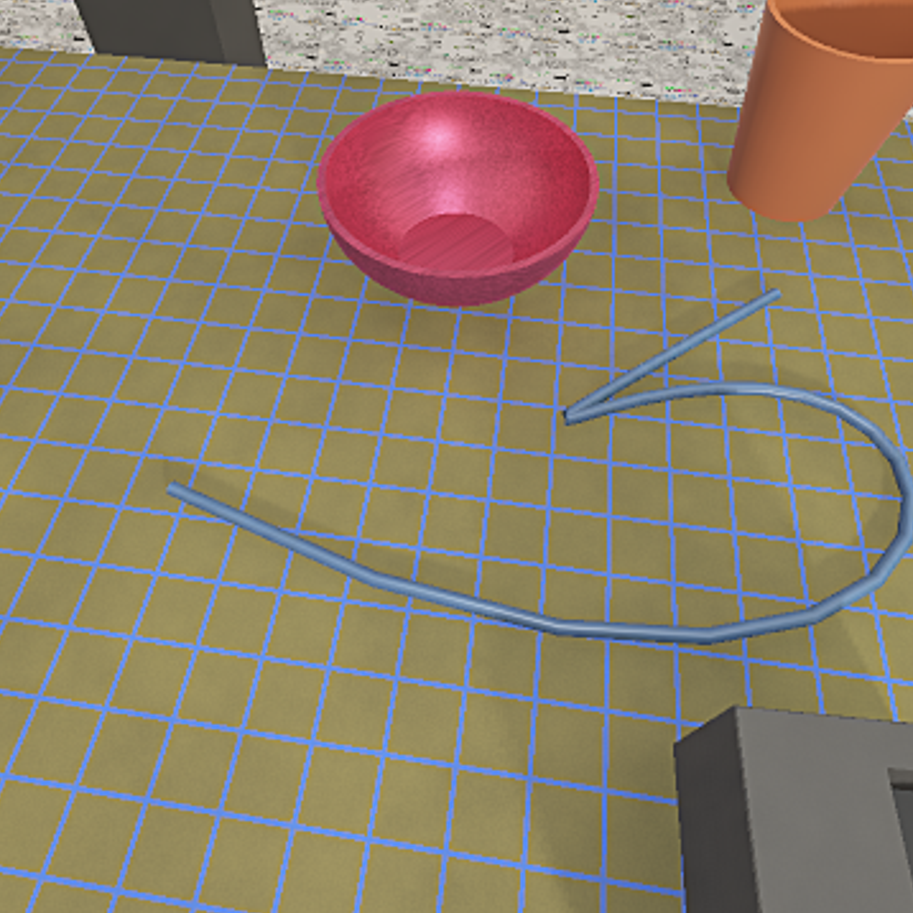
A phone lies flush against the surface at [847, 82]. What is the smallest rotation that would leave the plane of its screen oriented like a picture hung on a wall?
7°

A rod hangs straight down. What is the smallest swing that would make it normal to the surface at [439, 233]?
0°

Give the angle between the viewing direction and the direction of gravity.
29°

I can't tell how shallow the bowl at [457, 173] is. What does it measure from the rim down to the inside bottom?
47 mm

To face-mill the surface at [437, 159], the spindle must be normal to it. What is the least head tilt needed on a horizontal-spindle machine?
37°

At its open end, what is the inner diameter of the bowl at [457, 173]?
115 mm

